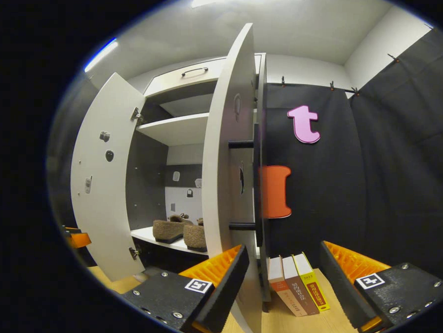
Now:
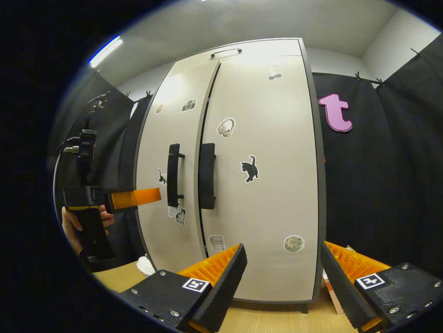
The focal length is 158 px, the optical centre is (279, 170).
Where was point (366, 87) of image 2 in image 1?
[338, 97]
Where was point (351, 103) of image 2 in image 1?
[321, 114]
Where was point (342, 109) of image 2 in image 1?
[311, 120]
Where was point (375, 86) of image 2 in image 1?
[349, 95]
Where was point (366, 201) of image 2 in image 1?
[333, 213]
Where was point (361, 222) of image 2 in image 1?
[328, 235]
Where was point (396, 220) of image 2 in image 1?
[367, 232]
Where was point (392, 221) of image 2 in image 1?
[362, 233]
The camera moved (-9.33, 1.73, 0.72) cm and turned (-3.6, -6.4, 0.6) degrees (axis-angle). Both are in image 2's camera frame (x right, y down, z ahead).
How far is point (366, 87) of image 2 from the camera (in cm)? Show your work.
In image 1: (338, 97)
Lens distortion: too large to triangulate
Estimated depth: about 76.4 cm
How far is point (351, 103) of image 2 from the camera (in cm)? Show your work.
In image 1: (321, 114)
Lens distortion: too large to triangulate
Estimated depth: about 77.6 cm
